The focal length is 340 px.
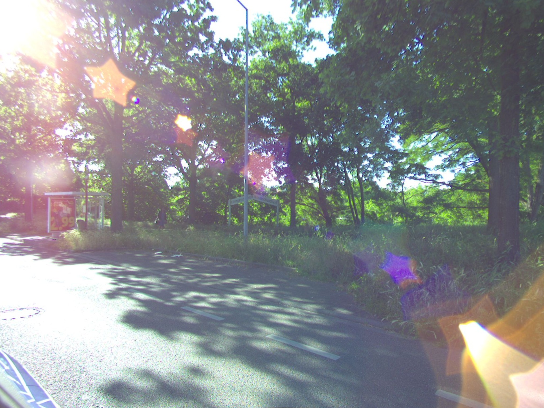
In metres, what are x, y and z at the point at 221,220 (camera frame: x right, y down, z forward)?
(-3.97, 1.25, 27.00)

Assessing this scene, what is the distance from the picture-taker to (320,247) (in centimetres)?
855

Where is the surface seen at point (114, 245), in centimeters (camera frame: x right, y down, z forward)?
(-604, 156, 1331)

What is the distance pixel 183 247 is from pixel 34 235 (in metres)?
15.0

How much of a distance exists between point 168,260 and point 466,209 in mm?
22824

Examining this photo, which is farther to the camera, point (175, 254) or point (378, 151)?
point (378, 151)

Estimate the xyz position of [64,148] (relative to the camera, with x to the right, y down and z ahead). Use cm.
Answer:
(-1566, -411, 2634)

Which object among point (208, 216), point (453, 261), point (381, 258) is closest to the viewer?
point (453, 261)

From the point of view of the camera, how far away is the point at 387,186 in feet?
78.7

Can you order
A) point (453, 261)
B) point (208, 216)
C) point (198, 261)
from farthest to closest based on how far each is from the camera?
point (208, 216), point (198, 261), point (453, 261)

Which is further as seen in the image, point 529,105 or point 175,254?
point 175,254

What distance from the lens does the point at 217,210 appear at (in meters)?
27.0

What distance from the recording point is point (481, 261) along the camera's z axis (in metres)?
5.92

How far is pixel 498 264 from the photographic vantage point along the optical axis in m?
5.21

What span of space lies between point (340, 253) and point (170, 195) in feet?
102

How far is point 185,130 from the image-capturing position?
16.2m

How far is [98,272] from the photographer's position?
9.14 meters

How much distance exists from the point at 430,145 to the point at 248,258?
24.4m

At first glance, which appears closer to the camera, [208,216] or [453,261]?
[453,261]

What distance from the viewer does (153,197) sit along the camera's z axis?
3406 cm

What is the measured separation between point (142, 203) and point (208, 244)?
2424 cm

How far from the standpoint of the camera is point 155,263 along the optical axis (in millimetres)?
10176

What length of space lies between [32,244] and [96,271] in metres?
9.63
